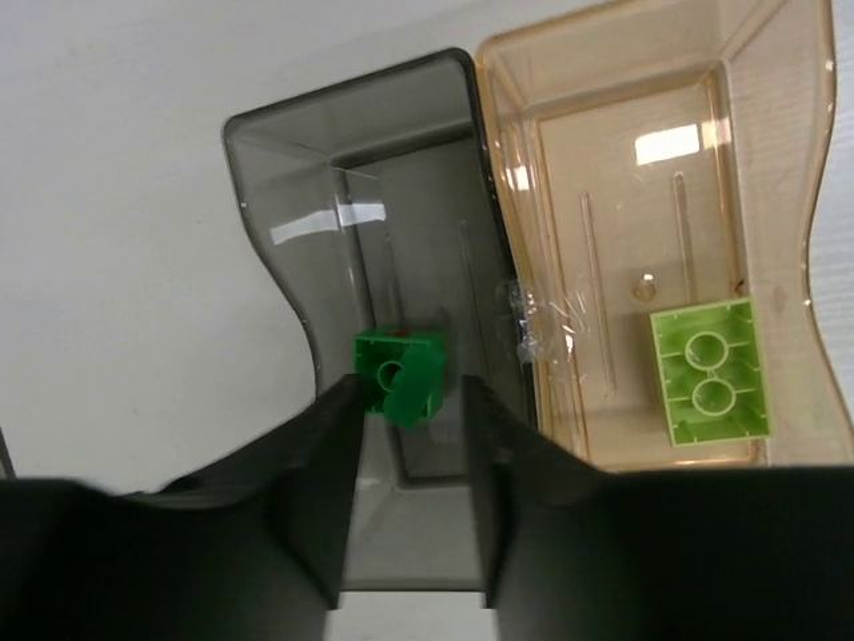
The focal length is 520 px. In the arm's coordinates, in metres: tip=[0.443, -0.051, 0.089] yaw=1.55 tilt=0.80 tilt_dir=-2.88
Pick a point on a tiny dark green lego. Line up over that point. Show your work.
Tiny dark green lego: pixel (402, 363)
Going straight down, the gripper lands at: (465, 344)
Offset right in the image ≈ -0.018 m
Offset up in the image ≈ -0.003 m
Image right, in the arm's axes = (cos(yaw), sin(yaw)) = (cos(1.55), sin(1.55)) = (0.021, 1.000)
Image up, in the arm's axes = (-sin(yaw), cos(yaw)) = (-1.000, 0.021)
Move = offset right × image right + offset up × image up = -0.018 × (0.021, 1.000) + (-0.003) × (-1.000, 0.021) = (0.003, -0.018) m
Goal = tip + move = (0.443, -0.051) + (0.003, -0.018) = (0.446, -0.069) m
Length of the move = √(0.003² + (-0.018)²) = 0.018 m
Lined up to begin with (within 0.02 m)? 0.018 < 0.02, so yes
